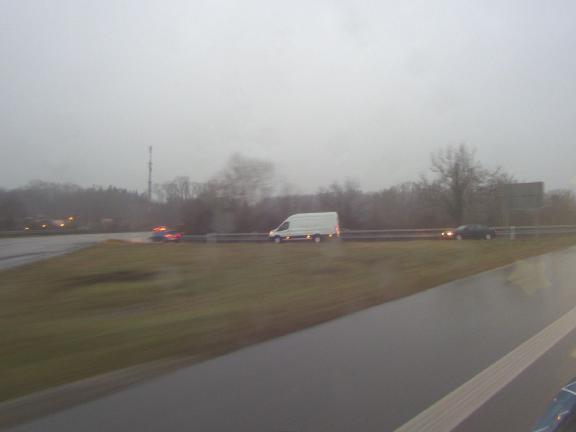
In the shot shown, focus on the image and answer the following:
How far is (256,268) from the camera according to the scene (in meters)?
10.8

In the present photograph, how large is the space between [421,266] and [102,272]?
10460 mm

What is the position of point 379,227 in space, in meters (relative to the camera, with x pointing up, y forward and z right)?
(-1.20, 38.44, 9.82)

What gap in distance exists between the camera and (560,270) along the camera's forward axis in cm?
981

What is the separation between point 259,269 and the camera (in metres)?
10.4

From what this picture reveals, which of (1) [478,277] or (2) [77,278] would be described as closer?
(1) [478,277]

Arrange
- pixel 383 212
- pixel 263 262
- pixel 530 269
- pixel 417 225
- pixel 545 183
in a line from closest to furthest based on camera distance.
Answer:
pixel 530 269 < pixel 263 262 < pixel 545 183 < pixel 417 225 < pixel 383 212

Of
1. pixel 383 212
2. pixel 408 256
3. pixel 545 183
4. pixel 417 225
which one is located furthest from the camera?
pixel 383 212

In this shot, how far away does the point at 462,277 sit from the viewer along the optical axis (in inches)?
353

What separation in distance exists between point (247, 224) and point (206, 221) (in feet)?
25.8

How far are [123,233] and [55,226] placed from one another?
30.8m

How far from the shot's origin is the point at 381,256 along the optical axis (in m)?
13.4

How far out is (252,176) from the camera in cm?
4264

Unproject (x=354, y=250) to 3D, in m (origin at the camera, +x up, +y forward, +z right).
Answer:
(-1.58, 16.86, 3.11)

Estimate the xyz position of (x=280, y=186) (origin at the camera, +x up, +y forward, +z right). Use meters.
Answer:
(3.40, 43.21, -0.88)

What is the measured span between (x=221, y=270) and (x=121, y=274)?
3183 millimetres

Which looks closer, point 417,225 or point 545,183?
point 545,183

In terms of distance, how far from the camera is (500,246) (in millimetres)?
19088

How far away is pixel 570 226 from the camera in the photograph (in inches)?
1486

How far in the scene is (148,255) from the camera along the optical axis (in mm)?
18021

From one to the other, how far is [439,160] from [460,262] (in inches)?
1400

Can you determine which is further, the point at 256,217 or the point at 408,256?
the point at 256,217

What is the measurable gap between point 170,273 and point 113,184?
29.7 m
